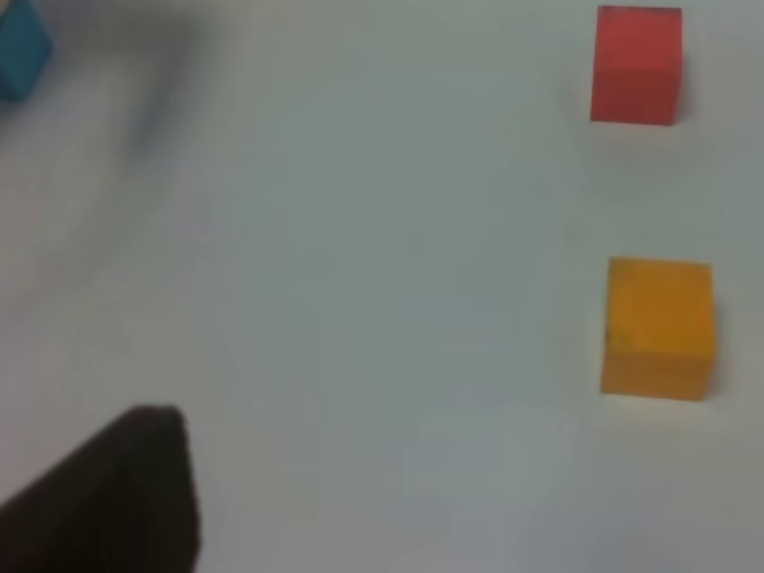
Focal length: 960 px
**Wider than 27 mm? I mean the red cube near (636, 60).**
yes

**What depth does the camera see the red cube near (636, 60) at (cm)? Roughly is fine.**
44 cm.

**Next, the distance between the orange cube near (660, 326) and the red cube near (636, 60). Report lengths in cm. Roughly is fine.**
Straight line: 14 cm.

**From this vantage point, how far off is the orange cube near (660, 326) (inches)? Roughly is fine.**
The depth is 14 in.

